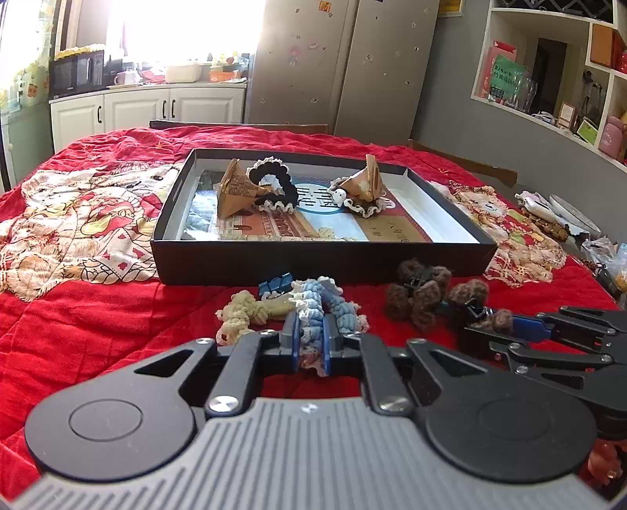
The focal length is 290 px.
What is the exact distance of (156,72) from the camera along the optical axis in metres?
1.46

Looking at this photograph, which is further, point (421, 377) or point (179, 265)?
point (179, 265)

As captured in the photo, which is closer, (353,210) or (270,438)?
(270,438)

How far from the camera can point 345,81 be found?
1.28 m

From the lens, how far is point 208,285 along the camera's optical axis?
210 mm

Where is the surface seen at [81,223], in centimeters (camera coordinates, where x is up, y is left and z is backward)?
(2.8, 24.6, -24.3)

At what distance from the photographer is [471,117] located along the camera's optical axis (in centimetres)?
114.7

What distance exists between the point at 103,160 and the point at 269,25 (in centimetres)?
111.1

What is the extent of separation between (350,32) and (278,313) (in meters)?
1.46

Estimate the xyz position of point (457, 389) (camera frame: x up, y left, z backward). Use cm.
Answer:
(-3.5, -3.7, -6.0)

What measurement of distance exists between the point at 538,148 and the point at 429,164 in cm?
66.7

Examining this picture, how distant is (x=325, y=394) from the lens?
0.15 metres

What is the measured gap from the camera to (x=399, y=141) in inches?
60.27

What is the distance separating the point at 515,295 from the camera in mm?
257

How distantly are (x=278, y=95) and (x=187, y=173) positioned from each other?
1154 mm

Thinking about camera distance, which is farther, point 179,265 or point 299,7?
point 299,7

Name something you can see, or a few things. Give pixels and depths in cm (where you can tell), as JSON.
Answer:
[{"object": "black lace-edged scrunchie", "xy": [274, 184]}, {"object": "blue-and-white crochet scrunchie", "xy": [333, 304], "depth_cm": 17.8}, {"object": "black shallow box", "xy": [321, 263], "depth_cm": 22.0}, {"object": "blue clip", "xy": [276, 283], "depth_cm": 20.9}]

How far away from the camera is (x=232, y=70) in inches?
60.86
